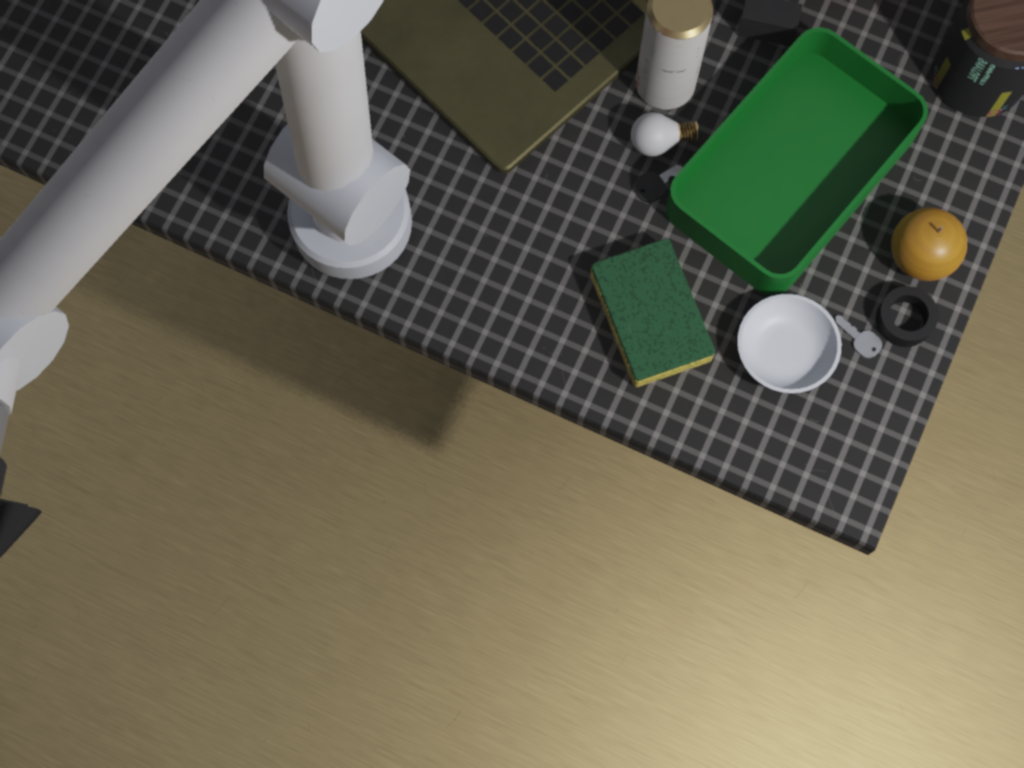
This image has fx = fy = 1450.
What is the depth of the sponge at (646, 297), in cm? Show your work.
True span ≈ 11.2 cm
Edge pixels: (628, 251), (676, 373)
Span in the image = √((676 − 628)² + (373 − 251)²) = 131 px
Distance = focal length × true span ÷ span in the image = 1450 × 11.2 ÷ 131 = 124.0 cm
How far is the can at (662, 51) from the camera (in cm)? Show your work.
True span ≈ 5.1 cm
Edge pixels: (641, 48), (702, 57)
Span in the image = √((702 − 641)² + (57 − 48)²) = 62 px
Distance = focal length × true span ÷ span in the image = 1450 × 5.1 ÷ 62 = 119.3 cm
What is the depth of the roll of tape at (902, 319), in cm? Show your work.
True span ≈ 5.3 cm
Edge pixels: (884, 338), (928, 294)
Span in the image = √((928 − 884)² + (338 − 294)²) = 62 px
Distance = focal length × true span ÷ span in the image = 1450 × 5.3 ÷ 62 = 124.0 cm
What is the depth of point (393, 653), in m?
1.992
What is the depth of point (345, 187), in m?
1.116
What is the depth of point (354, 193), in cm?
111.4
